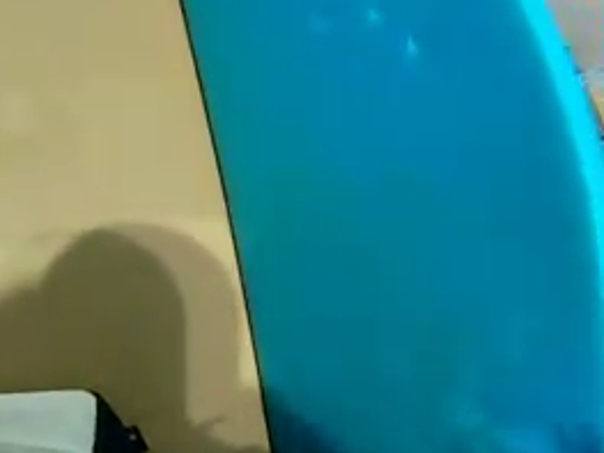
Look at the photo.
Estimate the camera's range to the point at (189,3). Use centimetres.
18.8 cm.
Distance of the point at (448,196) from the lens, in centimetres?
8.8 cm.
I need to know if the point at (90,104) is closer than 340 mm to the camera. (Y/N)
Y.
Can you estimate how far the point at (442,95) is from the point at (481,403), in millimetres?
56 mm.
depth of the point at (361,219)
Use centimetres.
11.3 cm.
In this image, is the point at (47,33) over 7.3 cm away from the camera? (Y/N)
Y.
